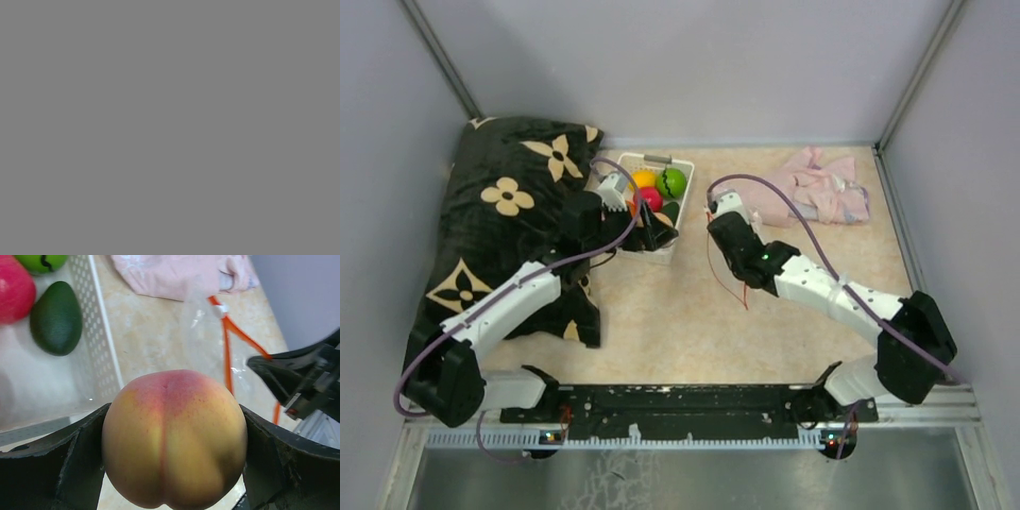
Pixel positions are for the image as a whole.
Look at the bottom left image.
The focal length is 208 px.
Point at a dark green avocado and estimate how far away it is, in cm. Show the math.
Pixel: (56, 318)
Opposite edges: (54, 282), (57, 355)
Size in the image = √((57 − 54)² + (355 − 282)²) = 73 px
Actual size ≈ 9.3 cm
Depth = focal length × actual size ÷ size in the image = 208 × 9.3 ÷ 73 = 26.5 cm
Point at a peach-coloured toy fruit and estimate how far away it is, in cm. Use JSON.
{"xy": [175, 438], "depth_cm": 8.7}
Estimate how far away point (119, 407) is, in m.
0.101
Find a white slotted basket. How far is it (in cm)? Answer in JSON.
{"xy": [101, 356], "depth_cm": 26.3}
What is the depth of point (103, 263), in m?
0.358
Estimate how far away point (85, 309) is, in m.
0.282
